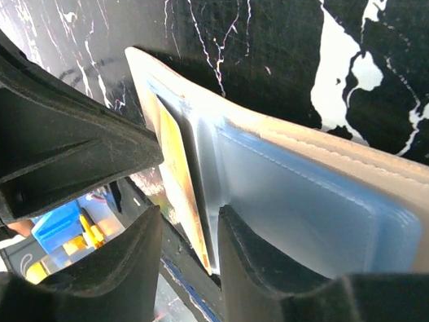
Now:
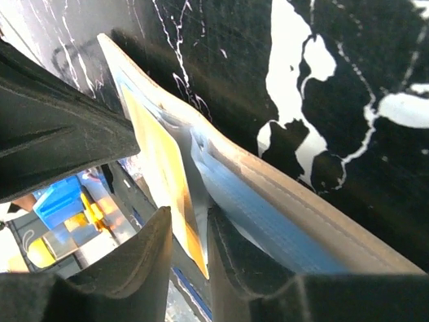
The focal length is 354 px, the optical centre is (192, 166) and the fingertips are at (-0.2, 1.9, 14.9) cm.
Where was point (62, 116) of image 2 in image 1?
[88, 128]
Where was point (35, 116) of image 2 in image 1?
[62, 130]
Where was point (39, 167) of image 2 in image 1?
[66, 181]
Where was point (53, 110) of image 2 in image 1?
[80, 123]
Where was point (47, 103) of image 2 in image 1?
[75, 116]
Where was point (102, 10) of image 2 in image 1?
[135, 34]
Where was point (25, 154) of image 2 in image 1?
[53, 168]
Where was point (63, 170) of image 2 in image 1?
[89, 183]
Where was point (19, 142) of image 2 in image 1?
[48, 155]
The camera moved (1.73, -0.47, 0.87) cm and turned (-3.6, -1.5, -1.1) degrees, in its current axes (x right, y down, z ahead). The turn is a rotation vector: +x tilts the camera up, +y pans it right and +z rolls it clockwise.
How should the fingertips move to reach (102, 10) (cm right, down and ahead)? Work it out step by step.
Match in image 1: (135, 34)
Lens distortion: small
Without the rotation = (135, 34) rotated by (3.6, 1.5, 1.1) degrees = (146, 8)
Parallax in x = 146 - 102 = 44 px
Pixels from centre = 146 - 192 = -46 px
Depth = (focal length * move right - pixels from centre * move ahead) / parallax = (354 * 1.73 - (-46) * 0.87) / 44 = (612.42 - (-40.02)) / 44 = 652.44 / 44 = 14.8 cm
Right of the camera = (x - centre x) * depth / focal length = (102 - 192) * 14.8 / 354 = -3.8 cm
Down from the camera = (y - centre y) * depth / focal length = (10 - 166) * 14.8 / 354 = -6.5 cm
From the fingertips = (right, down, depth) - fingertips = (-3.8, -6.5, 14.8) - (-0.2, 1.9, 14.9) = (-3.6, -8.4, -0.1) cm
If I closed now, would that point be between the fingertips? no
